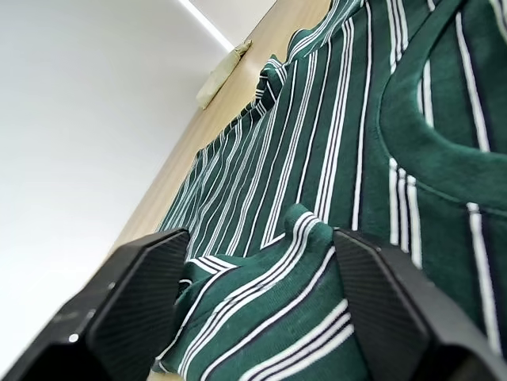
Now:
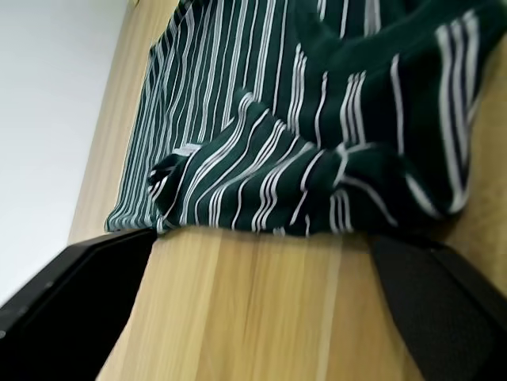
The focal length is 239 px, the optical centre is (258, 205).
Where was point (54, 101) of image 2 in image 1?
[98, 162]
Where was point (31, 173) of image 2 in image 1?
[47, 229]
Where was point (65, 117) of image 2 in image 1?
[103, 178]
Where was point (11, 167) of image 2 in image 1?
[29, 219]
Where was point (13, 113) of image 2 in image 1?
[52, 167]
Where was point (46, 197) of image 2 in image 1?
[52, 256]
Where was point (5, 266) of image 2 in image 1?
out of view
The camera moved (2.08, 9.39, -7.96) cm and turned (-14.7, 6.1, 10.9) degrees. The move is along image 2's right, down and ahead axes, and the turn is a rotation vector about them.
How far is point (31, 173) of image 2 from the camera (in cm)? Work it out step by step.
In image 1: (47, 229)
Lens distortion: small
With the camera's turn undone = (47, 229) rotated by (14.7, -6.1, -10.9) degrees = (4, 213)
Parallax in y = 213 - 173 = 40 px
Pixels from centre = 213 - 205 = 8 px
Depth = (focal length * move down - pixels from centre * move ahead) / parallax = (239 * 9.39 - 8 * (-7.96)) / 40 = (2244.21 - (-63.68)) / 40 = 2307.89 / 40 = 57.7 cm
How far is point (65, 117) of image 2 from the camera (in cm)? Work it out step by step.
In image 1: (103, 178)
Lens distortion: small
With the camera's turn undone = (103, 178) rotated by (14.7, -6.1, -10.9) degrees = (46, 145)
Parallax in y = 145 - 117 = 28 px
Pixels from centre = 145 - 205 = -60 px
Depth = (focal length * move down - pixels from centre * move ahead) / parallax = (239 * 9.39 - (-60) * (-7.96)) / 28 = (2244.21 - 477.6) / 28 = 1766.61 / 28 = 63.1 cm
